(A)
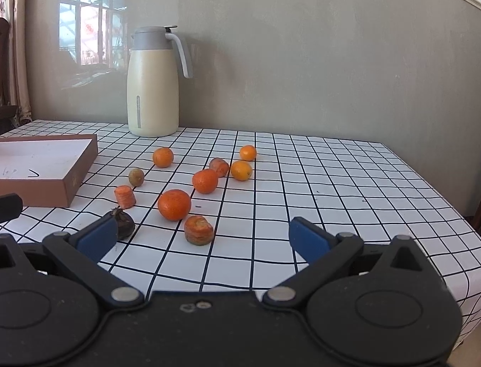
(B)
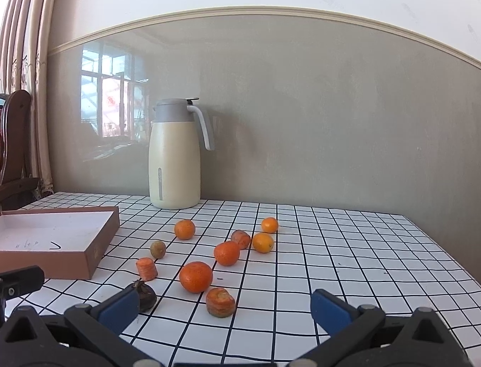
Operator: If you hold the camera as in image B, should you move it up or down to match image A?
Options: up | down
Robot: down
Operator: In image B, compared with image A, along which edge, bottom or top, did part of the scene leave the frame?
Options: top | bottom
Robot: bottom
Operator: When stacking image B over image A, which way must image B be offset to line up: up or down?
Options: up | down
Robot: up
